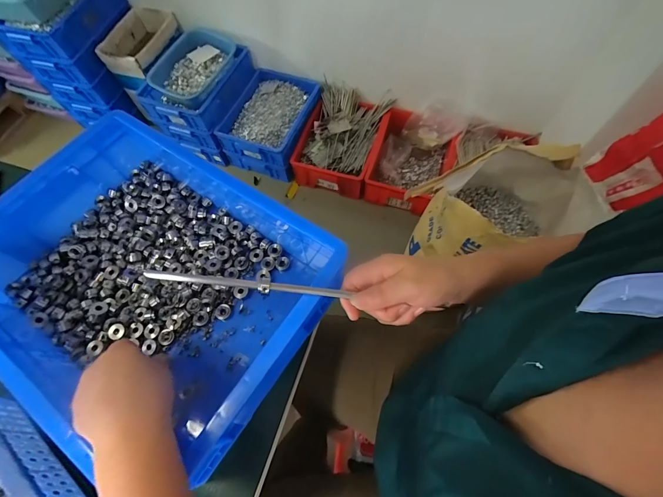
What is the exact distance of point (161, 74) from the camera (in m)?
1.45

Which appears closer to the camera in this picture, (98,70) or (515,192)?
(515,192)

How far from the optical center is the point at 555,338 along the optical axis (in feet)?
0.64

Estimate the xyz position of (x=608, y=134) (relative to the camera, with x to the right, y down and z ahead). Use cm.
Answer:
(71.7, -29.4, 85.2)

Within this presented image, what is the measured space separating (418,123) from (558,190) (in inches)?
27.20

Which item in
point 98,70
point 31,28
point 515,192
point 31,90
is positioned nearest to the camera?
point 515,192

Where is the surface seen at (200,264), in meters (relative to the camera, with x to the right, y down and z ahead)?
(-0.180, 0.022, 0.454)

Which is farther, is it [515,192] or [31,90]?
[31,90]

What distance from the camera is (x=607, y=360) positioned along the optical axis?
177 millimetres

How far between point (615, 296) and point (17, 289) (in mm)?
654

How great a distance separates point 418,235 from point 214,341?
76.4 centimetres

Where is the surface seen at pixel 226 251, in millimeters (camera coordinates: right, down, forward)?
(-143, 4, 449)

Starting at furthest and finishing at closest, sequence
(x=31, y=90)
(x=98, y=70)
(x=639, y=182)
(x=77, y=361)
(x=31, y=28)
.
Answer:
1. (x=31, y=90)
2. (x=98, y=70)
3. (x=31, y=28)
4. (x=639, y=182)
5. (x=77, y=361)

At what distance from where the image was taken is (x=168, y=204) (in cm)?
49.3

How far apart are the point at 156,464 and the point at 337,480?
41.5 cm

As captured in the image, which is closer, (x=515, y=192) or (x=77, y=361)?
(x=77, y=361)

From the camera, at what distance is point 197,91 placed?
54.20 inches

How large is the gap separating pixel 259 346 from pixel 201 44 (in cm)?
159.1

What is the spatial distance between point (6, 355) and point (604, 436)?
1.620 feet

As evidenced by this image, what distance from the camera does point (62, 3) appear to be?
1300mm

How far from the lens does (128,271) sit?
1.460 feet

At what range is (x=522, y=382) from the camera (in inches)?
7.97

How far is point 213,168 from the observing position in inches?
16.45
